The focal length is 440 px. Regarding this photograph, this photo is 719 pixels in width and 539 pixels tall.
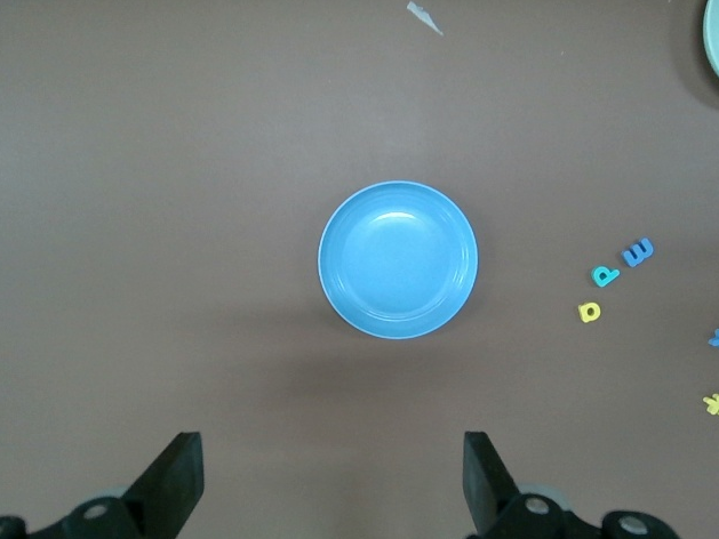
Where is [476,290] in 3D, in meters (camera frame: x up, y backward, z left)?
(-0.028, -0.578, -0.152)

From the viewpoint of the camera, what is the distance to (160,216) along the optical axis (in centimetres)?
56.4

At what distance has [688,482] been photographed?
61.3 cm

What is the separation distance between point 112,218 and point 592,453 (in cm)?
71.8

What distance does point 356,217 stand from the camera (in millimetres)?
554

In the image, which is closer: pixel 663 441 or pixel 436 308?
pixel 436 308

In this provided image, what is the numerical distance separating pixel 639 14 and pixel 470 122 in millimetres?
238

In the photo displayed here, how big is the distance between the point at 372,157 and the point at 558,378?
386mm

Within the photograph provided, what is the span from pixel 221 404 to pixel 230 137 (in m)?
0.351

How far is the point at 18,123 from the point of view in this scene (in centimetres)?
54.8

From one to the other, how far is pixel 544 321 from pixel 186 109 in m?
0.532

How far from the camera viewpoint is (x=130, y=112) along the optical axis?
1.792ft

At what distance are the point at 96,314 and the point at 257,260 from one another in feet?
0.744

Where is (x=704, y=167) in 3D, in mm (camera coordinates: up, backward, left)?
(130, -557, -439)

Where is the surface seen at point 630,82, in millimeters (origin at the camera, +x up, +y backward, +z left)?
(231, -543, -335)

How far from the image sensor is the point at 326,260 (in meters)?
0.551

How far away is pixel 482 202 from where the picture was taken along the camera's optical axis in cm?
56.3

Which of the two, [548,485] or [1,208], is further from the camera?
[548,485]

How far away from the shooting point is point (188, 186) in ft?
1.833

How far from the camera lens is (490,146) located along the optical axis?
0.553 m

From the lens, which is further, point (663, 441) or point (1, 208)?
point (663, 441)
